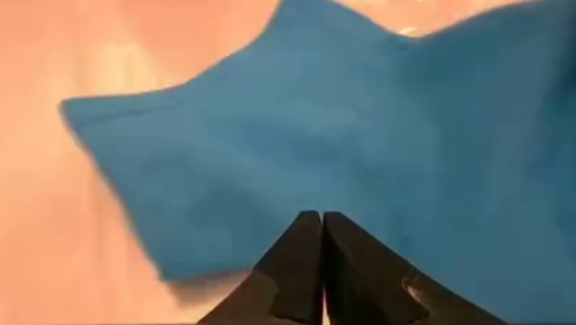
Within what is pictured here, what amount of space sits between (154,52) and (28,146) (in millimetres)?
105

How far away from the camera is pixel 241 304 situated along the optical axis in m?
0.064

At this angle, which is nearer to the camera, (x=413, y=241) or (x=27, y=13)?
(x=413, y=241)

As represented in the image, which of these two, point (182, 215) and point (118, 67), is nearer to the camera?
point (182, 215)

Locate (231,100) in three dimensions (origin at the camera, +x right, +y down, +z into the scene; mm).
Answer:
(-34, -37, 267)

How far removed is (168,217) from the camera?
222 millimetres

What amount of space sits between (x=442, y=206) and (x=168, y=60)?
20.5 centimetres

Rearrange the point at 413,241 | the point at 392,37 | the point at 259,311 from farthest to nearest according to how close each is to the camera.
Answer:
1. the point at 392,37
2. the point at 413,241
3. the point at 259,311

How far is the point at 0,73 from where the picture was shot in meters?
0.313

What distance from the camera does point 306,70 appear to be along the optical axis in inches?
10.86

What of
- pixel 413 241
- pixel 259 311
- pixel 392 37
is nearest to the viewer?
pixel 259 311

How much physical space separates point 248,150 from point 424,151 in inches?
3.55

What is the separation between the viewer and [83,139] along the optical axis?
0.261m

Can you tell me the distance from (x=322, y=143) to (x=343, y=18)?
0.106 metres

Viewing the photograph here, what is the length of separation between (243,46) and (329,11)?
0.063 m

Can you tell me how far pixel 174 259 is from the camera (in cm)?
21.0

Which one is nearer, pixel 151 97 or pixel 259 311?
pixel 259 311

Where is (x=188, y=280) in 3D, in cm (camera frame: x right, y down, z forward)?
(-4.5, 5.3, 20.4)

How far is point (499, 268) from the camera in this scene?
7.41 inches

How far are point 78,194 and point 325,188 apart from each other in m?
0.132

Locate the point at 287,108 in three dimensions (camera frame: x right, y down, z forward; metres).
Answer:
(-0.001, -0.030, 0.256)

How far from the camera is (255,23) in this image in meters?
0.327

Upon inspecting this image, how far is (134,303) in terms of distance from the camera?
199 mm
